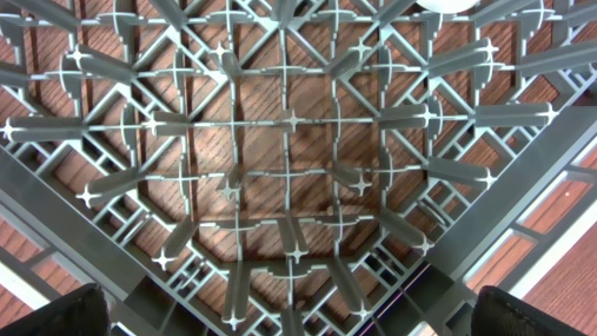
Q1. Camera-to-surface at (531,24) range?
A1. 27.6 centimetres

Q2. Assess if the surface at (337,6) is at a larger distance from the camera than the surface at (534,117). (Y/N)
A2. Y

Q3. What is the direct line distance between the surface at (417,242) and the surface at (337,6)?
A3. 16.9 centimetres

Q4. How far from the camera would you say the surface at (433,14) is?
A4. 26.5 centimetres

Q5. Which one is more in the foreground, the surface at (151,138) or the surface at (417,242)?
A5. the surface at (417,242)

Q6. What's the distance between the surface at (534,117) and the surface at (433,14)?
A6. 9.7 centimetres

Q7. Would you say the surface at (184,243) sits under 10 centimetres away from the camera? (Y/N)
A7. N

